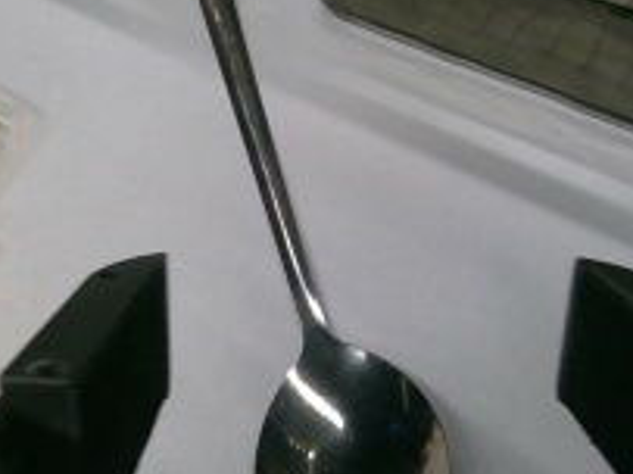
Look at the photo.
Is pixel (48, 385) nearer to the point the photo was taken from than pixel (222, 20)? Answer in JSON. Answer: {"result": true}
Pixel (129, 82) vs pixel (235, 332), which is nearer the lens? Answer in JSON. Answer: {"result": "pixel (235, 332)"}
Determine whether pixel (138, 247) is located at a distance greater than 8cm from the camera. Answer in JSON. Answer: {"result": true}
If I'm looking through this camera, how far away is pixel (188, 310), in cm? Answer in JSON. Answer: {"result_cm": 15.5}
